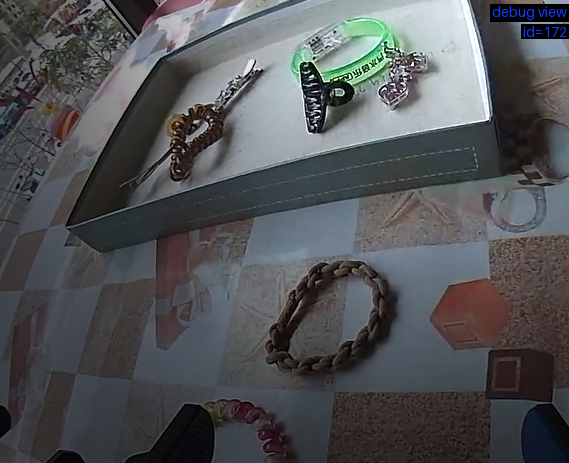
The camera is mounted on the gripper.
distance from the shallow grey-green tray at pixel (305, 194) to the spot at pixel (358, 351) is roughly 9cm
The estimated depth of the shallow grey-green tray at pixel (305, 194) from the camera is 23cm.
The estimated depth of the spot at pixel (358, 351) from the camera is 17cm.
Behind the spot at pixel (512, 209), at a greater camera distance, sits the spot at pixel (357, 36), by 14cm.
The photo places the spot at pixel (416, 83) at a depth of 25cm.
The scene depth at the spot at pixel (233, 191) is 24cm.
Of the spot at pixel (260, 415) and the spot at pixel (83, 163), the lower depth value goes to the spot at pixel (260, 415).
